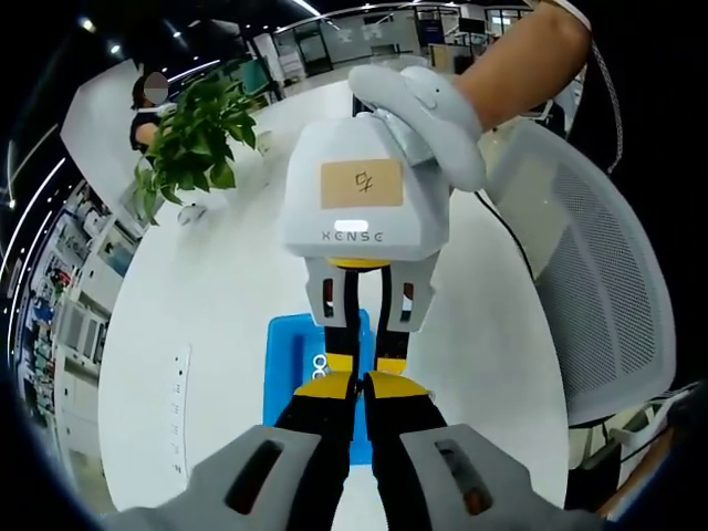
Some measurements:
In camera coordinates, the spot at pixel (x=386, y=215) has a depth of 6.8 centimeters.
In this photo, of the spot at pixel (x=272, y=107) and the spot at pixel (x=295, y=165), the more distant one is the spot at pixel (x=272, y=107).
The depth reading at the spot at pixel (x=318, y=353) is 28.4 centimeters.
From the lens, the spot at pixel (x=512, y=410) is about 18.7 centimeters away.
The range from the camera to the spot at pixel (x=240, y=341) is 31.9 centimeters.
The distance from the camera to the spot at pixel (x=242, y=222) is 48.7 centimeters.
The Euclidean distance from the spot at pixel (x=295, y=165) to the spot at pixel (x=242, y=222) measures 48.7 centimeters.
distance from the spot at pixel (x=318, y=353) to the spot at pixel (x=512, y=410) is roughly 25.5 centimeters
